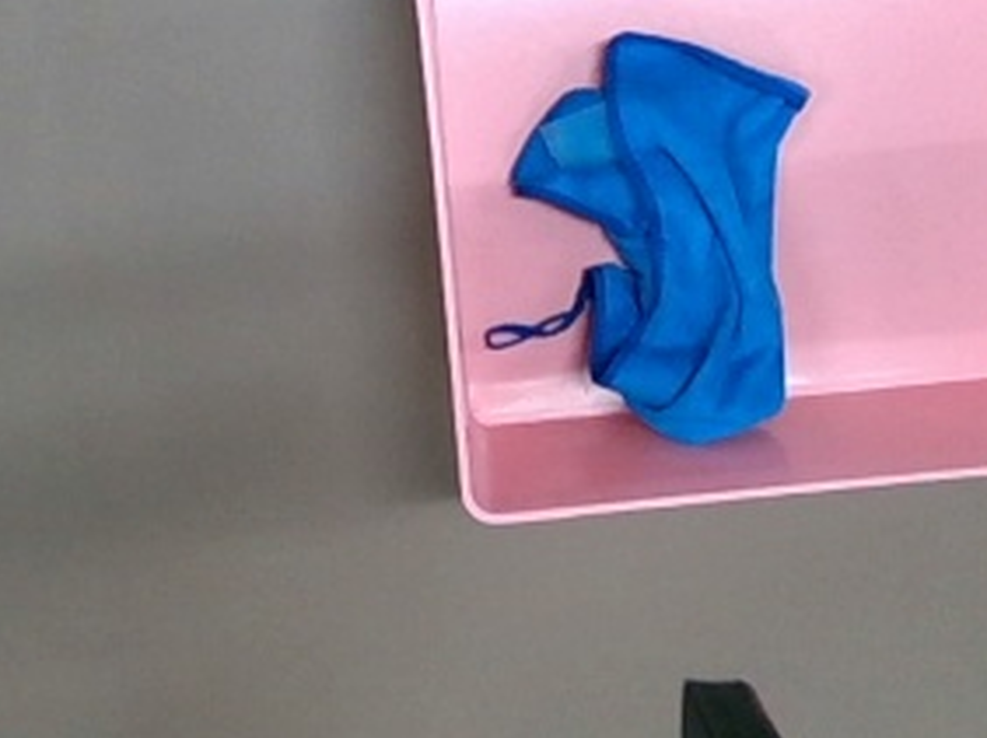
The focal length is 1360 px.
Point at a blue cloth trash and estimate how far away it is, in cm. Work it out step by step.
Pixel: (663, 159)
Edges: (629, 405), (685, 42)
Span in pixels = √((685 - 629)² + (405 - 42)²) = 367 px
Real span ≈ 16.7 cm
Distance from the camera = focal length × real span / span in pixels = 1360 × 16.7 / 367 = 61.9 cm
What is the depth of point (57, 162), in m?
0.639
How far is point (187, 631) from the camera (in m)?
0.676
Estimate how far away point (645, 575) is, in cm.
67.0
